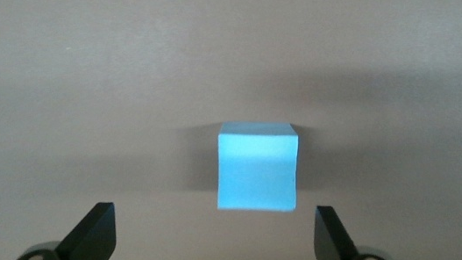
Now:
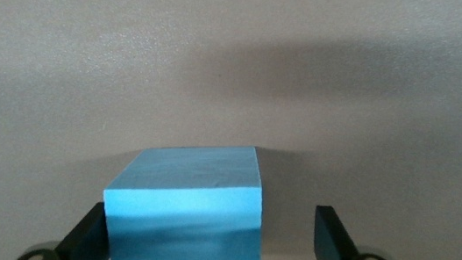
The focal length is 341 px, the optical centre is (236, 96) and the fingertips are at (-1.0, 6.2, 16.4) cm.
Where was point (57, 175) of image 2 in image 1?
[168, 135]
